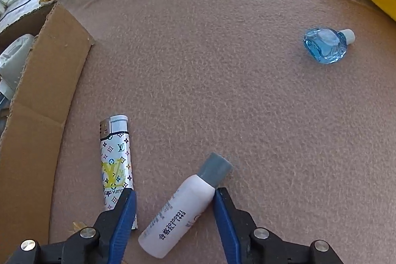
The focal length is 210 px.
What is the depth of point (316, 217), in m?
0.103
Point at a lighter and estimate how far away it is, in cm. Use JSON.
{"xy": [115, 163], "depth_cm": 13.8}
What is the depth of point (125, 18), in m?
0.191
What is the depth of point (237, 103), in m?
0.136
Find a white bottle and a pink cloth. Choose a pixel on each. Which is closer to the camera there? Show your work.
White bottle: at (178, 214), depth ≈ 11.0 cm
Pink cloth: at (257, 114), depth ≈ 13.0 cm
Depths: 11.0 < 13.0
Answer: white bottle
